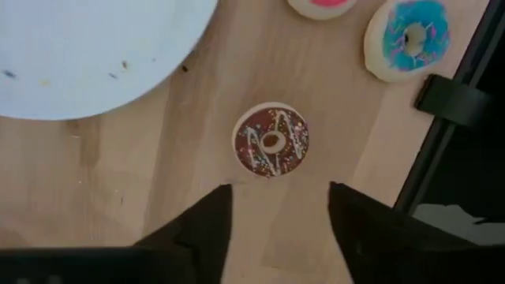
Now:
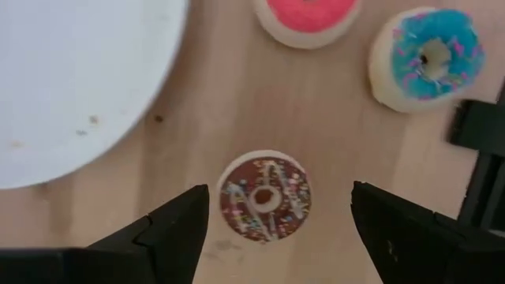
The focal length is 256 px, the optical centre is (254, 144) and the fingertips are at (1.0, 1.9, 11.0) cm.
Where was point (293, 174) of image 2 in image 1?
[298, 123]
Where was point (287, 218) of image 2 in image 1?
[290, 157]
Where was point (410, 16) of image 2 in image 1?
[402, 2]
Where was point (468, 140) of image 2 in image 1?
[428, 107]
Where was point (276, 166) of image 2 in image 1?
[285, 116]
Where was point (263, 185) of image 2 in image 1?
[273, 130]
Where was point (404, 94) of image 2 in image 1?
[388, 65]
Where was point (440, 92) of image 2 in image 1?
[415, 66]
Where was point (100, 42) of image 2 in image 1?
out of view
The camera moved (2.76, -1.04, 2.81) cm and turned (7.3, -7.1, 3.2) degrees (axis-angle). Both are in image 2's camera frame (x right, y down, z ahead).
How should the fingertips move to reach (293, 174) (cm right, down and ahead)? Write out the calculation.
In image 1: (298, 123)
Lens distortion: small
With the camera's turn undone = (298, 123) rotated by (-7.3, 7.1, -3.2) degrees = (331, 152)
Parallax in x = 331 - 293 = 38 px
Pixels from centre = 331 - 254 = 77 px
Depth = (focal length * move right - pixels from centre * move ahead) / parallax = (256 * 2.76 - 77 * 2.81) / 38 = (706.56 - 216.37) / 38 = 490.19 / 38 = 12.9 cm
Right of the camera = (x - centre x) * depth / focal length = (293 - 254) * 12.9 / 256 = 2.0 cm
Down from the camera = (y - centre y) * depth / focal length = (174 - 144) * 12.9 / 256 = 1.5 cm
Offset = (right, down, depth) - fingertips = (2.0, 1.5, 12.9) - (1.0, 1.9, 11.0) = (1.0, -0.4, 1.9) cm
Would closing now pinch that exact spot? no
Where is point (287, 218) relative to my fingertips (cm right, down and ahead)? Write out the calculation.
In image 1: (290, 157)
Lens distortion: small
With the camera's turn undone = (290, 157) rotated by (-7.3, 7.1, -3.2) degrees = (326, 188)
Parallax in x = 326 - 287 = 39 px
Pixels from centre = 326 - 254 = 72 px
Depth = (focal length * move right - pixels from centre * move ahead) / parallax = (256 * 2.76 - 72 * 2.81) / 39 = (706.56 - 202.32) / 39 = 504.24 / 39 = 12.9 cm
Right of the camera = (x - centre x) * depth / focal length = (287 - 254) * 12.9 / 256 = 1.7 cm
Down from the camera = (y - centre y) * depth / focal length = (218 - 144) * 12.9 / 256 = 3.7 cm
Offset = (right, down, depth) - fingertips = (1.7, 3.7, 12.9) - (1.0, 1.9, 11.0) = (0.7, 1.8, 1.9) cm
Would closing now pinch that exact spot? no
